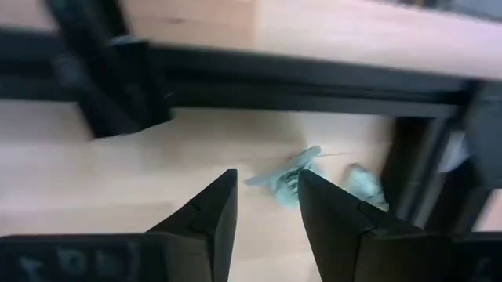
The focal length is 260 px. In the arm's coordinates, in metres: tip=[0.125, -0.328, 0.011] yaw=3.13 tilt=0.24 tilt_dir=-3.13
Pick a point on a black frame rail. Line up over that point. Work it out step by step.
Black frame rail: at (129, 78)
Going straight down, the gripper lands at: (259, 162)
Gap right in the picture ~ -0.050 m
Gap up in the picture ~ 0.046 m
Picture right, in the arm's axes = (cos(yaw), sin(yaw)) = (cos(3.13), sin(3.13)) = (-1.000, 0.012)
Picture up, in the arm's axes = (-sin(yaw), cos(yaw)) = (-0.012, -1.000)
Move = gap right * picture right + gap up * picture up = -0.050 * (-1.000, 0.012) + 0.046 * (-0.012, -1.000) = (0.049, -0.047) m
Goal = tip + move = (0.125, -0.328) + (0.049, -0.047) = (0.174, -0.375) m
Length of the move = sqrt(0.049**2 + (-0.047)**2) = 0.068 m
Lined up before the move (within 0.02 m)? 0.068 >= 0.02, so no
